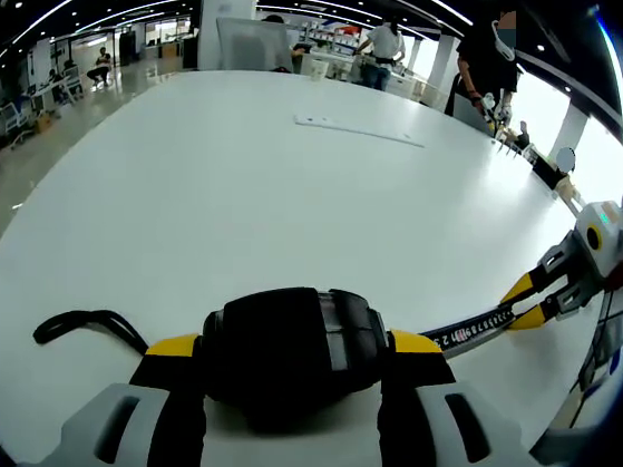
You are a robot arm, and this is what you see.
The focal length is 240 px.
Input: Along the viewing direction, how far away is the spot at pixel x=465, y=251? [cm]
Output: 25.8 centimeters
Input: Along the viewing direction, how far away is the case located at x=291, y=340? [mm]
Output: 72 millimeters
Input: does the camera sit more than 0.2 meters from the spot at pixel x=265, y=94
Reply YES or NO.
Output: YES
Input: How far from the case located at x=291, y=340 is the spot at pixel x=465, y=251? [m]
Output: 0.278 meters
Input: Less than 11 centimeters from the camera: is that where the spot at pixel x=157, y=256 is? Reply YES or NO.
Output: NO
